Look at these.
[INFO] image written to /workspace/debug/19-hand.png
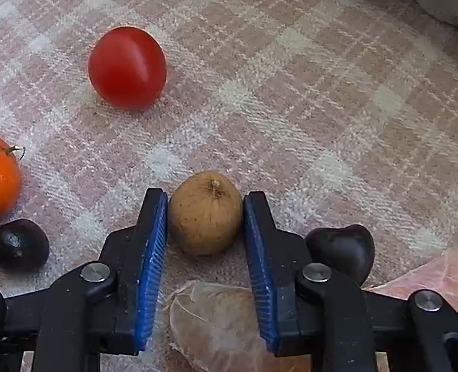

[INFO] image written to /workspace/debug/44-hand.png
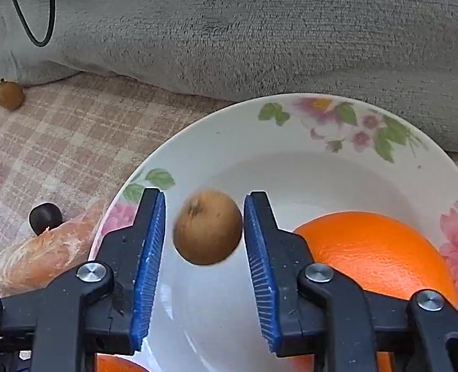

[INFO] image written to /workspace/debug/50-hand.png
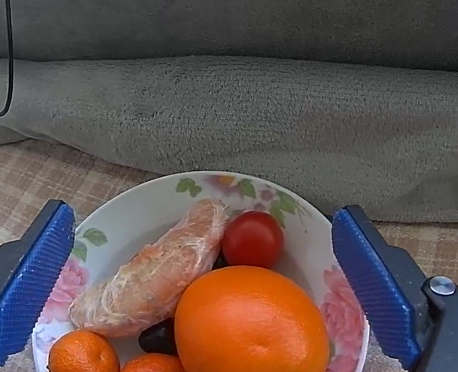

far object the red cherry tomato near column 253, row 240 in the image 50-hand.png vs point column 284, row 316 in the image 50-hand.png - The red cherry tomato near column 253, row 240 in the image 50-hand.png
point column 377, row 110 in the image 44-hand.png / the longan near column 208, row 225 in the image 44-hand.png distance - 0.098 m
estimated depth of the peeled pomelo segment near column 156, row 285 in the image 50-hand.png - 0.172 m
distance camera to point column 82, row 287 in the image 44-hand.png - 0.077 m
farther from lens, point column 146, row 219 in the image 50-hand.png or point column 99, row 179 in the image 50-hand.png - Point column 99, row 179 in the image 50-hand.png
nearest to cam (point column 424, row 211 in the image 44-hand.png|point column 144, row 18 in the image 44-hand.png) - Point column 424, row 211 in the image 44-hand.png
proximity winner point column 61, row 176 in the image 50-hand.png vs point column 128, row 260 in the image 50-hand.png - Point column 128, row 260 in the image 50-hand.png
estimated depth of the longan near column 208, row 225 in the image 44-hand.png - 0.110 m
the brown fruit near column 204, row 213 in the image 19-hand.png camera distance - 0.114 m
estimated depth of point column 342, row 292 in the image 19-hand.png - 0.079 m
